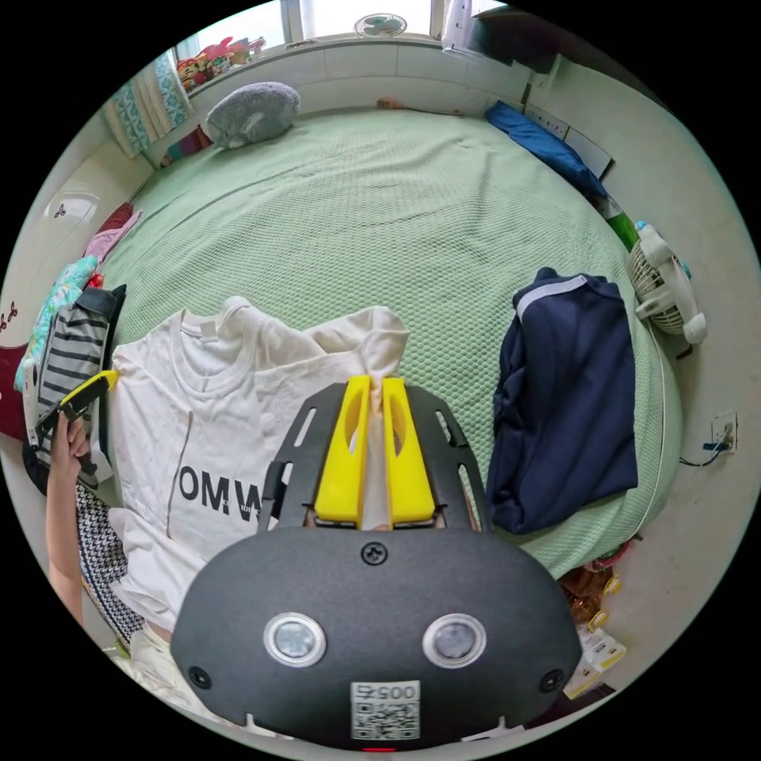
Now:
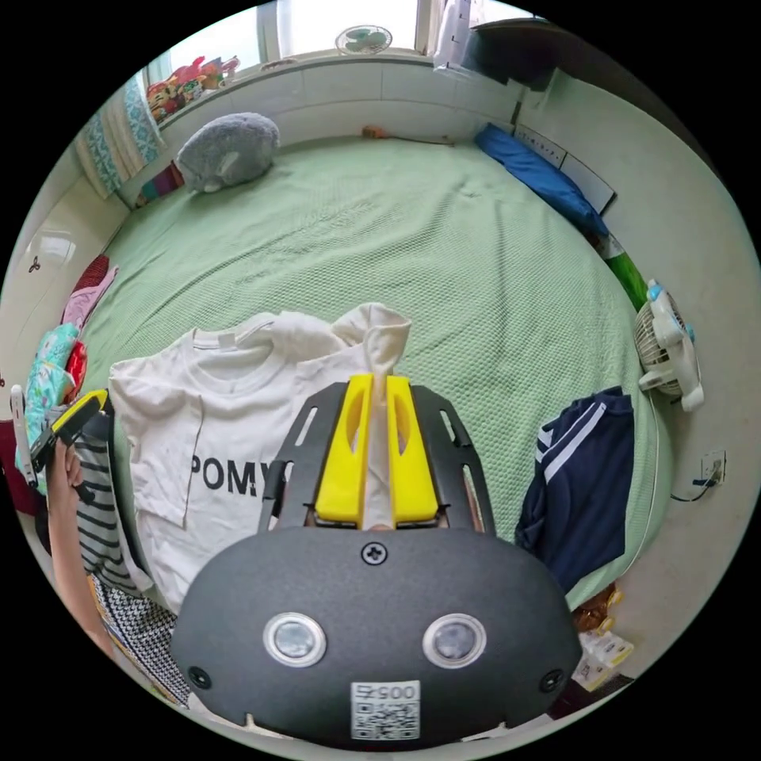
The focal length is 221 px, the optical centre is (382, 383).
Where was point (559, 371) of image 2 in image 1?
[538, 262]
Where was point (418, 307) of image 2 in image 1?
[398, 200]
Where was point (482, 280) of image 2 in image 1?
[461, 190]
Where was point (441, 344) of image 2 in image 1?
[414, 219]
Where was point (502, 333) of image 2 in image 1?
[476, 222]
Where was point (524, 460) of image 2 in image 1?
[499, 318]
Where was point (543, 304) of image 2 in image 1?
[523, 216]
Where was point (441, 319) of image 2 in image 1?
[417, 207]
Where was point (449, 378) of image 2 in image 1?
[418, 239]
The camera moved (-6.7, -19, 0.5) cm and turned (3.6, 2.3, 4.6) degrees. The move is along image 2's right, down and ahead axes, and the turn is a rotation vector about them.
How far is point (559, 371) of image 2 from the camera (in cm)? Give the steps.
In image 1: (538, 262)
Lens distortion: too large to triangulate
Depth ≈ 31.4 cm
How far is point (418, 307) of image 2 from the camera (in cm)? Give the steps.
In image 1: (398, 200)
Lens distortion: too large to triangulate
Depth ≈ 33.5 cm
